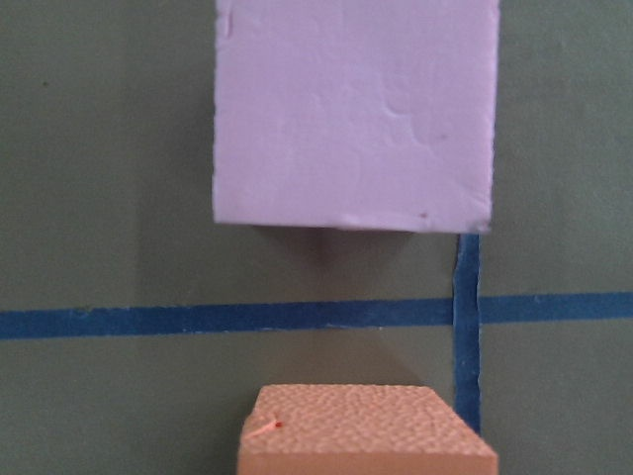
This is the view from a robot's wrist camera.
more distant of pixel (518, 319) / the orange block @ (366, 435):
Pixel (518, 319).
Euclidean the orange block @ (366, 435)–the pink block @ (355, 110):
3.1 inches.
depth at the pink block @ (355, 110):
4.0 inches.
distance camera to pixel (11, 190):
6.1 inches.
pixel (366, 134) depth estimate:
4.0 inches.
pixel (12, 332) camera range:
6.2 inches.
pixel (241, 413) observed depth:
6.4 inches.
